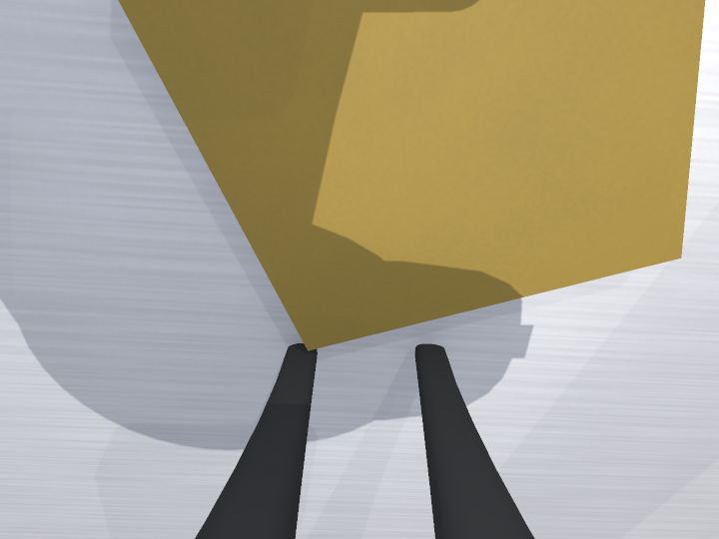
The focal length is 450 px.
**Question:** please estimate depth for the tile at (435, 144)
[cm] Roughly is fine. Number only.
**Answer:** 7

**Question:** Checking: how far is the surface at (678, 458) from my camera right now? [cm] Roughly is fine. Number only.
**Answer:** 12

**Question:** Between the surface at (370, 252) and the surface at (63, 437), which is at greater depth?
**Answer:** surface at (63, 437)

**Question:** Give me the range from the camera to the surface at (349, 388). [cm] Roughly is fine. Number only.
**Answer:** 11

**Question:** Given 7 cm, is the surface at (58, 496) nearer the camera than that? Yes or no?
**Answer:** no

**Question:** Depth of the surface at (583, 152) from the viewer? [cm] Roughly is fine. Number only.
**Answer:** 7

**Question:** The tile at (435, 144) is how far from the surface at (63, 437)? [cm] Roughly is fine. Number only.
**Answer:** 12

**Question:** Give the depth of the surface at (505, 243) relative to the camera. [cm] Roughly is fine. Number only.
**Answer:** 8

